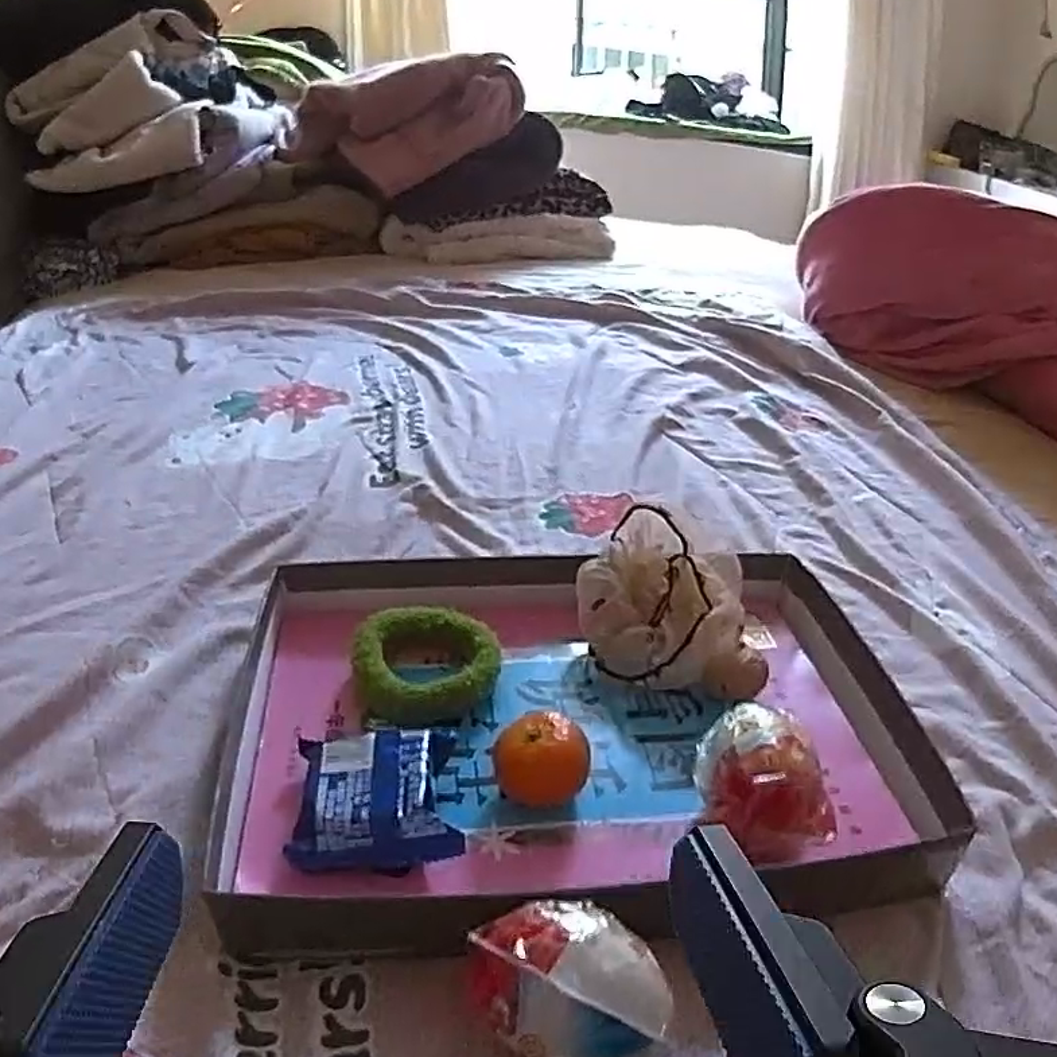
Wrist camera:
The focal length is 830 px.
If the blue snack packet near 368,809 and the orange near 540,754 were both pushed leftward across the camera's view, which of the orange near 540,754 or the blue snack packet near 368,809 would be in the lead?
Answer:
the blue snack packet
Because of the blue snack packet near 368,809, which side of the frame is the safe lane, left or right?
Answer:
right
